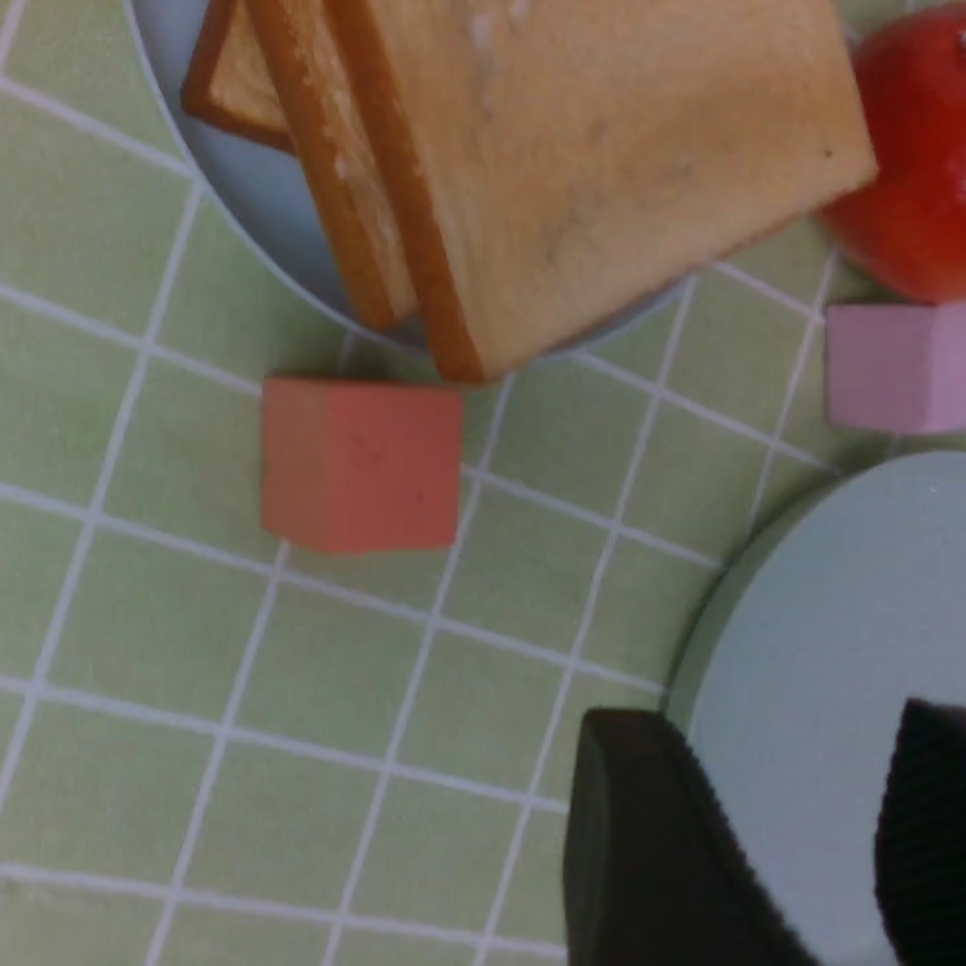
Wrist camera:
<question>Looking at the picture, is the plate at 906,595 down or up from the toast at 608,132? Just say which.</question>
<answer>down</answer>
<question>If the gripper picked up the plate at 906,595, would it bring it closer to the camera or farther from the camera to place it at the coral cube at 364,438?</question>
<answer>closer</answer>
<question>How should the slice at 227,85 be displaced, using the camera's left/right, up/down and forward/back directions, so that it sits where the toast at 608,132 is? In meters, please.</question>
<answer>right 0.075m; down 0.014m; back 0.015m</answer>
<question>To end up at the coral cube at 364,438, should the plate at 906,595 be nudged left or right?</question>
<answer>left</answer>
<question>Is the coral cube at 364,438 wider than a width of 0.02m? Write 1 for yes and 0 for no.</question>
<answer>1</answer>
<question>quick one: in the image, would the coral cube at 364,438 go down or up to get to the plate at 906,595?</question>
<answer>down</answer>
